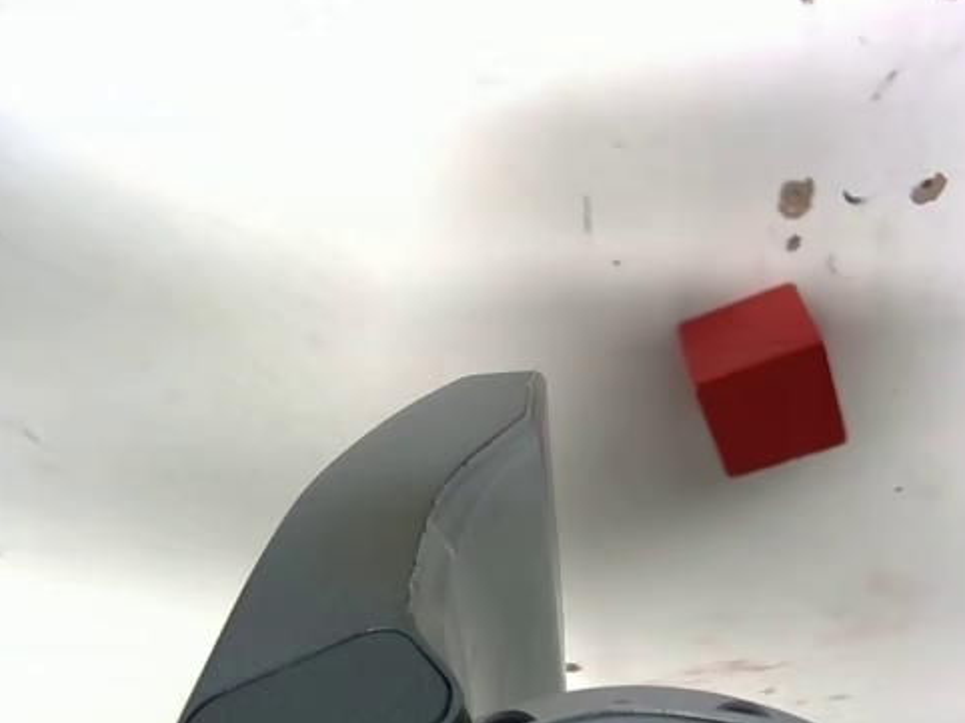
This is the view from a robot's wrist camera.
The width across the red cube at column 755, row 351 works out to 3.9 cm.
The photo places the red cube at column 755, row 351 at a depth of 23.3 cm.
